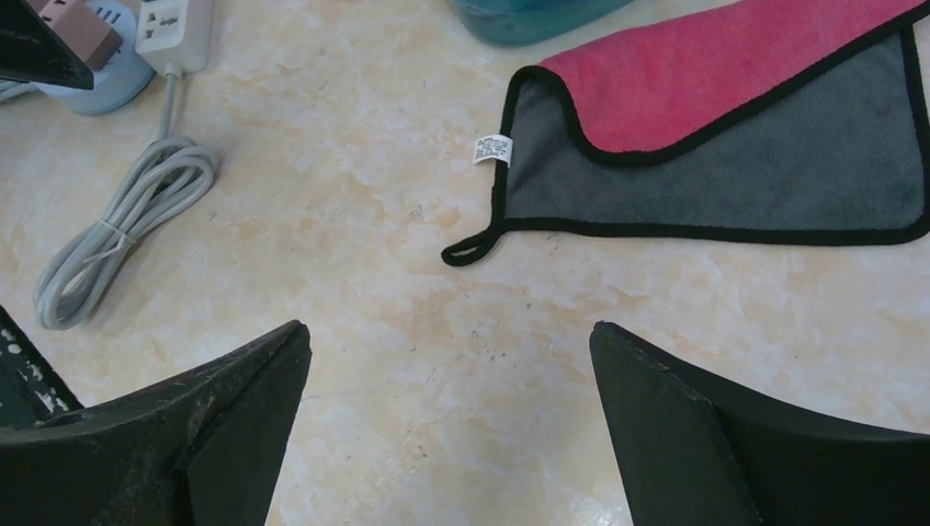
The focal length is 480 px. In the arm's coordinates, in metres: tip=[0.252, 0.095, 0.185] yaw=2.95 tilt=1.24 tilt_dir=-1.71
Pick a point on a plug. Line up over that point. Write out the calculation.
Plug: pixel (182, 43)
Where the gripper would land: (491, 393)
Gap right in the picture ≈ -0.263 m
Gap up in the picture ≈ 0.294 m
Picture right, in the arm's axes = (cos(yaw), sin(yaw)) = (cos(2.95), sin(2.95)) = (-0.982, 0.190)
Picture up, in the arm's axes = (-sin(yaw), cos(yaw)) = (-0.190, -0.982)
Move = gap right · picture right + gap up · picture up = -0.263 · (-0.982, 0.190) + 0.294 · (-0.190, -0.982) = (0.202, -0.339) m
Goal = tip + move = (0.252, 0.095) + (0.202, -0.339) = (0.454, -0.244) m
Distance to move = √(0.202² + (-0.339)²) = 0.395 m
Lined up already (within 0.02 m)? 0.395 ≥ 0.02, so no
